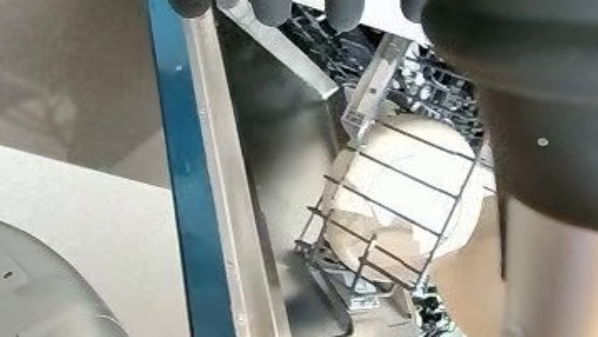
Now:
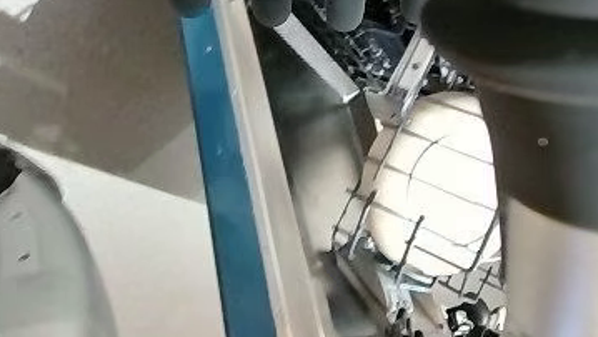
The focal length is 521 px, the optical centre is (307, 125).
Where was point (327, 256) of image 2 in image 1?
[295, 257]
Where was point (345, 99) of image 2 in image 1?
[324, 95]
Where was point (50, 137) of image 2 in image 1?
[33, 137]
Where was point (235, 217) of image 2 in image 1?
[200, 229]
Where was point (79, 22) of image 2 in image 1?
[57, 26]
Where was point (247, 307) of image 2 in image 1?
[210, 315]
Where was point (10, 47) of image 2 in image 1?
out of view
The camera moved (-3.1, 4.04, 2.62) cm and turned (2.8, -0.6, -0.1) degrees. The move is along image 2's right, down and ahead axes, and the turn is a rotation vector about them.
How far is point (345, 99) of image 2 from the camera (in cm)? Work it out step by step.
In image 1: (324, 95)
Lens distortion: small
Without the rotation = (324, 95) rotated by (-2.8, 0.6, 0.1) degrees = (329, 121)
Disparity in y = 121 − 99 = 22 px
Pixels from centre = 121 − 125 = -4 px
Depth = (focal length × move down − pixels from centre × move ahead) ÷ disparity = (521 × 4.04 − (-4) × 2.62) ÷ 22 = (2104.84 − (-10.48)) ÷ 22 = 2115.32 ÷ 22 = 96.2 cm
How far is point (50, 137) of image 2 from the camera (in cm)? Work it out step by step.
In image 1: (33, 137)
Lens distortion: small
Without the rotation = (33, 137) rotated by (-2.8, 0.6, 0.1) degrees = (39, 162)
Disparity in y = 162 − 137 = 25 px
Pixels from centre = 162 − 125 = 37 px
Depth = (focal length × move down − pixels from centre × move ahead) ÷ disparity = (521 × 4.04 − 37 × 2.62) ÷ 25 = (2104.84 − 96.94) ÷ 25 = 2007.9 ÷ 25 = 80.3 cm
